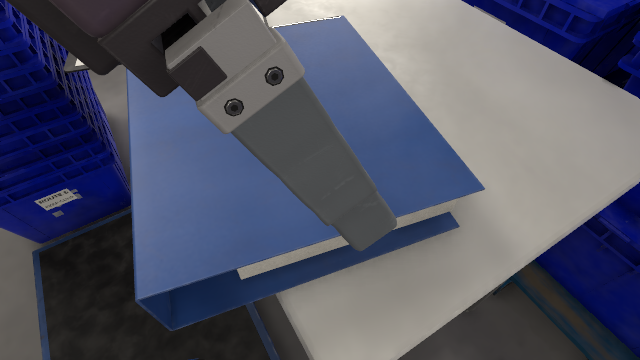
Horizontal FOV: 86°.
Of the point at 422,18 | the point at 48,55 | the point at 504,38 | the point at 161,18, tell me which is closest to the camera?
the point at 161,18

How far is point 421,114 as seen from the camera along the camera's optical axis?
1.158 ft

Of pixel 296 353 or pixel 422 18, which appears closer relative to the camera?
pixel 422 18

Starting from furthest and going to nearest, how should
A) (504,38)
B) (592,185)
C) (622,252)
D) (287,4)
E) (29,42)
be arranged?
(29,42)
(622,252)
(287,4)
(504,38)
(592,185)

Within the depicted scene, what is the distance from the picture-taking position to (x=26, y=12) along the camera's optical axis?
0.10 metres

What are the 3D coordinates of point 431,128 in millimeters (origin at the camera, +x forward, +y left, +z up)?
(340, -111, 51)

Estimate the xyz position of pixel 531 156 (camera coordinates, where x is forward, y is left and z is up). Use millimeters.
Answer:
(403, -248, 28)

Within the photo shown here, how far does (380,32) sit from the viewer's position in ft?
1.88

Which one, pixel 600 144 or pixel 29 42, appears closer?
pixel 600 144

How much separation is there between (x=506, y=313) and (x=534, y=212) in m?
0.81

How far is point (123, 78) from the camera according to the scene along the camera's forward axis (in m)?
1.72

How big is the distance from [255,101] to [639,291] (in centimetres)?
96.0

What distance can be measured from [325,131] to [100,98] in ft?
6.19

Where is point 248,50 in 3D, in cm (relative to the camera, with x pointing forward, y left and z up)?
(8.3, 1.7, 3.1)

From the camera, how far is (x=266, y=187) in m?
0.29

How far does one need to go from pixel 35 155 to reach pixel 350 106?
97.3 centimetres

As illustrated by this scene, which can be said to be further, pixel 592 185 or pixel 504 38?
pixel 504 38

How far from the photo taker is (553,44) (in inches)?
26.26

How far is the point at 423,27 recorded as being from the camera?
1.898 feet

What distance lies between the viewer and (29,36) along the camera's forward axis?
32.24 inches

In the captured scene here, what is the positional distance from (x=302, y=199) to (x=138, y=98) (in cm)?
31.4

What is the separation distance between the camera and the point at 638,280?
0.70 meters

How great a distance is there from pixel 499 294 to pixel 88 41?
118.3 cm
